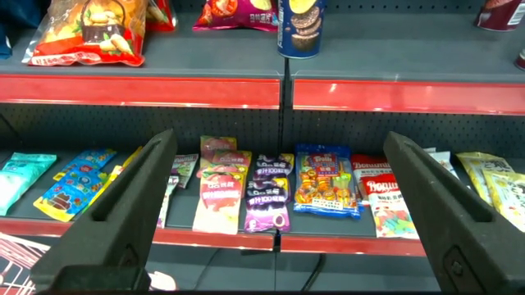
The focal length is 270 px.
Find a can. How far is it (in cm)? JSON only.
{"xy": [301, 12], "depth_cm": 36.8}
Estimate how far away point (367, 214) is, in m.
0.680
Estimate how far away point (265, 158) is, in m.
0.790
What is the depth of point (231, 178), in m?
0.721
